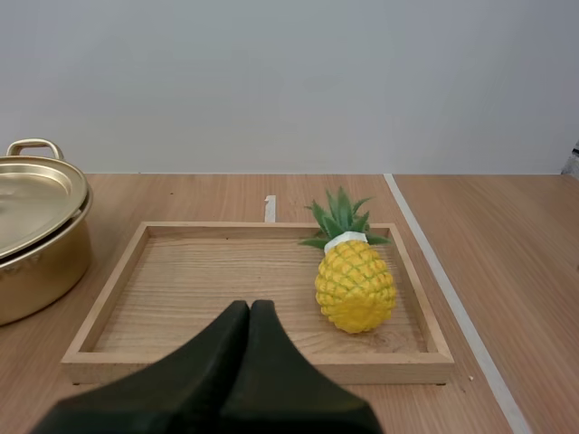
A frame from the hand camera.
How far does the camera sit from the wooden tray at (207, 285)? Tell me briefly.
12.2 inches or so.
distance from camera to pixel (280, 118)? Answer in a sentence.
The camera is 17.9 inches from pixel (280, 118).
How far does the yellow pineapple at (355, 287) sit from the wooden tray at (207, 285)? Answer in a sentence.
It's about 5.4 inches.
